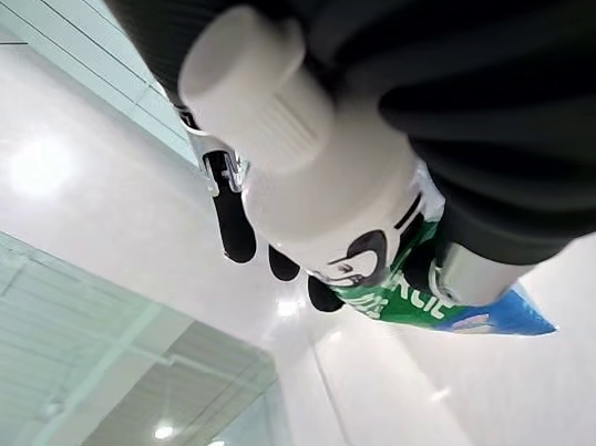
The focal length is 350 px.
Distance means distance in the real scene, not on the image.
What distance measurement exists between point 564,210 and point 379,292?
0.239ft

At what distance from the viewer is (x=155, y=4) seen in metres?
0.06

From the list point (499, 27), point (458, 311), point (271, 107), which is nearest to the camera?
point (499, 27)

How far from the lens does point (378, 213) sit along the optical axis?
0.09 metres

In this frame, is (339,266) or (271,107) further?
(339,266)

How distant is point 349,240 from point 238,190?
10.7 cm

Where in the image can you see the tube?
(489, 320)

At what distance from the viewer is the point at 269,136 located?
7.2 centimetres

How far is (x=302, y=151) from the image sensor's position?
76 mm

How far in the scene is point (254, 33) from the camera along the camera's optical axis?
0.206 feet

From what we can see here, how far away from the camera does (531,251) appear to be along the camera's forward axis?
72 millimetres

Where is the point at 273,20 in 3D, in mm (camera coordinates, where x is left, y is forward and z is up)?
(5, 67, 39)

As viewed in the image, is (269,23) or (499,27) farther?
(269,23)

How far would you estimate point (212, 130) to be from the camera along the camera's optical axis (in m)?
0.07

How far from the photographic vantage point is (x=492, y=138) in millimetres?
51

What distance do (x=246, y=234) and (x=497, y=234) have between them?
13.6 cm

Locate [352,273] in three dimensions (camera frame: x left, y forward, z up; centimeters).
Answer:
(-1.6, 9.9, -1.5)
